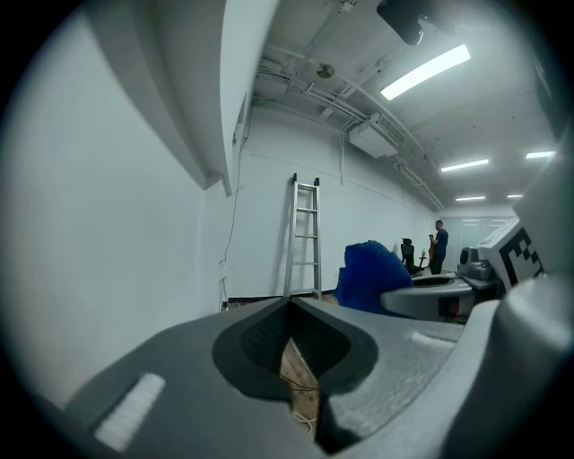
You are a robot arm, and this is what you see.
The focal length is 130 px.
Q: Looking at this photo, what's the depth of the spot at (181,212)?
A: 57.2 cm.
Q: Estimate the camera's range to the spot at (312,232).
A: 206.8 cm.
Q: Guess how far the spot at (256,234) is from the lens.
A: 177.1 cm.
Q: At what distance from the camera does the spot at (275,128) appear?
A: 176.7 cm.
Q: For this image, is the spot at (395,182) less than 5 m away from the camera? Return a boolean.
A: True
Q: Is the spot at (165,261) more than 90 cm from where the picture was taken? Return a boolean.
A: False
